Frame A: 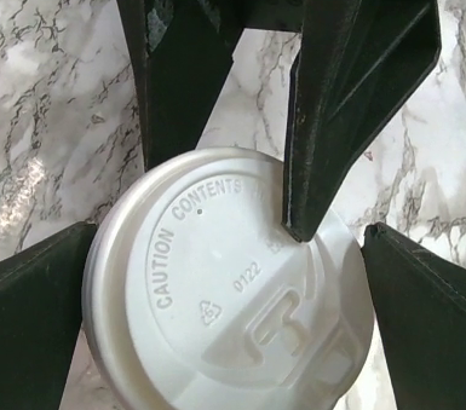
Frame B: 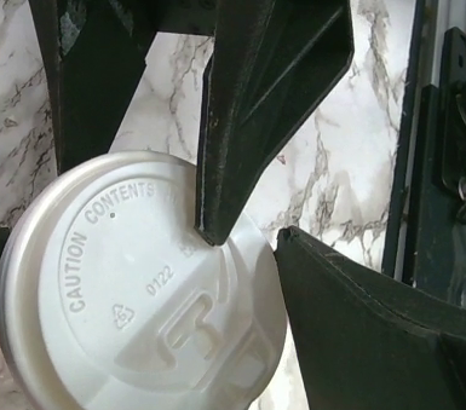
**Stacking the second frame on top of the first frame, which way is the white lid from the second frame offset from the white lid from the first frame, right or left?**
left

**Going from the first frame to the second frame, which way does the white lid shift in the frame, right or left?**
left

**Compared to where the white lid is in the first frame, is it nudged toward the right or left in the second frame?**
left

